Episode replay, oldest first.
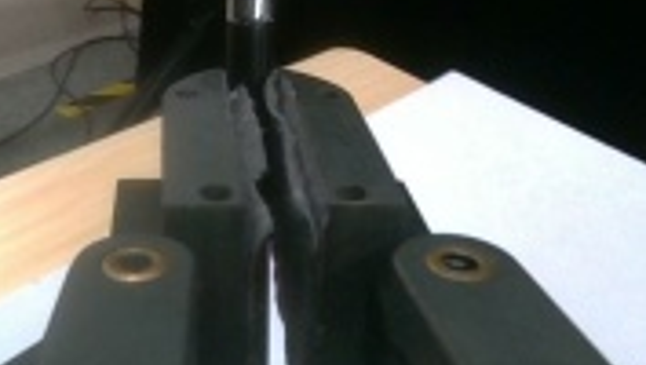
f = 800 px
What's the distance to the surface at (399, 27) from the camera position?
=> 130.5 centimetres
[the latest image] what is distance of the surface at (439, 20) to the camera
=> 124.6 centimetres
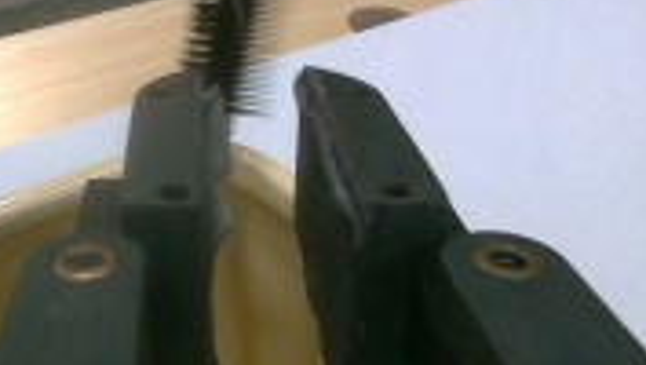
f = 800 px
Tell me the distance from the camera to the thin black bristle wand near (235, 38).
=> 13.0 centimetres
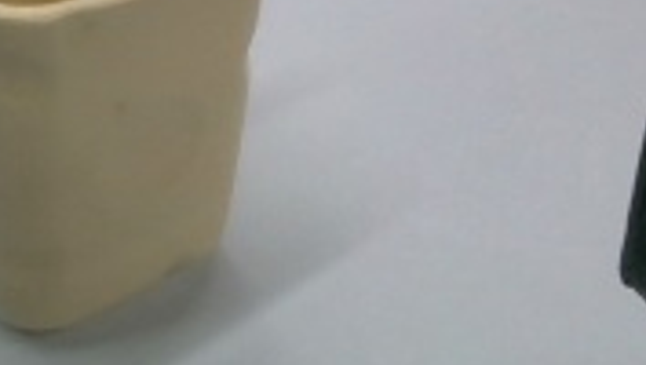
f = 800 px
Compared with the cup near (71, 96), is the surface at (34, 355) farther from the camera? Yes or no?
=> Yes
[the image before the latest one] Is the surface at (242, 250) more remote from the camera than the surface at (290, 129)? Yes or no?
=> No
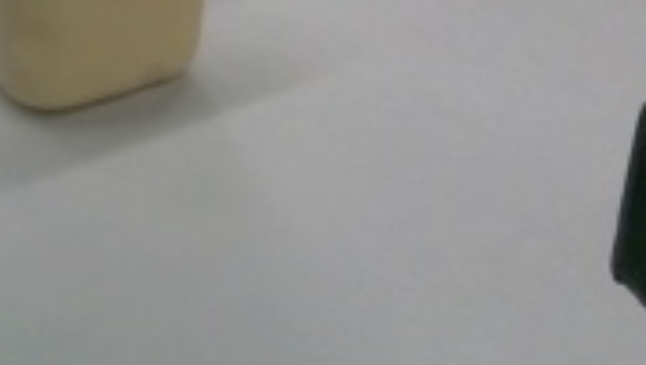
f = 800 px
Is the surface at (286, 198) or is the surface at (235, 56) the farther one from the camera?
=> The surface at (235, 56)
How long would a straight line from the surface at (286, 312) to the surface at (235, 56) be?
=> 13.8 centimetres
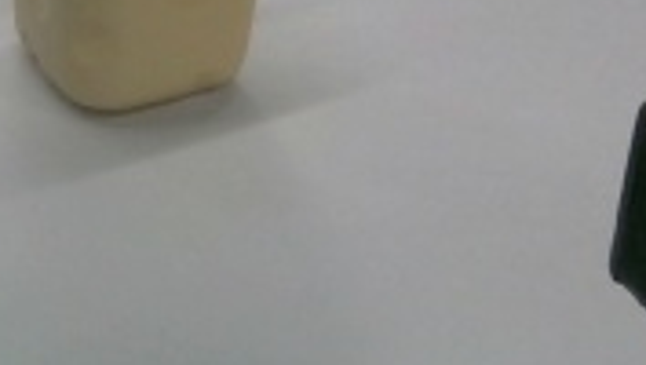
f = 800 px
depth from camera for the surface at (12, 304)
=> 21.9 centimetres
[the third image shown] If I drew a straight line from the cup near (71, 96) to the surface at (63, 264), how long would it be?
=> 5.4 centimetres
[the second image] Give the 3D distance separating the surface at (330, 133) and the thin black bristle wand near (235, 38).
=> 4.3 centimetres
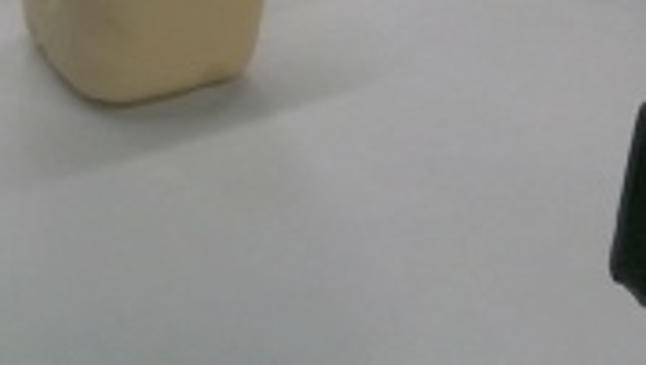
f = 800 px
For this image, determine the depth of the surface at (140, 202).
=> 26.0 centimetres
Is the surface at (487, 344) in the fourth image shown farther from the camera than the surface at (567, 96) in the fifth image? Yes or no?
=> No
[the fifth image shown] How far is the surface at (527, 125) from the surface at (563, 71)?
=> 5.9 centimetres
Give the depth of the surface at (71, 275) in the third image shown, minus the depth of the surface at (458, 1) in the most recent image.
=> -22.0 centimetres
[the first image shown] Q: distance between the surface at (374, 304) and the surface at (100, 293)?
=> 2.8 centimetres
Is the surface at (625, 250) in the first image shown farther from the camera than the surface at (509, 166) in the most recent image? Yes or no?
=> Yes
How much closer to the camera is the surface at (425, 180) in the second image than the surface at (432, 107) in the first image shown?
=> 52.4 centimetres
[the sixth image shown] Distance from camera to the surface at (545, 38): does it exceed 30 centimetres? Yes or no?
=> Yes
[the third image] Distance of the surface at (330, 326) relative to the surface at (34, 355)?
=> 8.7 centimetres
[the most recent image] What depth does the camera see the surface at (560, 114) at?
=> 35.4 centimetres
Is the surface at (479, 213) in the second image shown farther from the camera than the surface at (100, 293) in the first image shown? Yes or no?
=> Yes
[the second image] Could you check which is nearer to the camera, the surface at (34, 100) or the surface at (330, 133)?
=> The surface at (330, 133)
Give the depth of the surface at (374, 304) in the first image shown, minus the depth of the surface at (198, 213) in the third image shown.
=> -15.1 centimetres
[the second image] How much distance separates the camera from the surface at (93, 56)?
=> 38.3 centimetres
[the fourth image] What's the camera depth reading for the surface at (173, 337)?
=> 21.8 centimetres
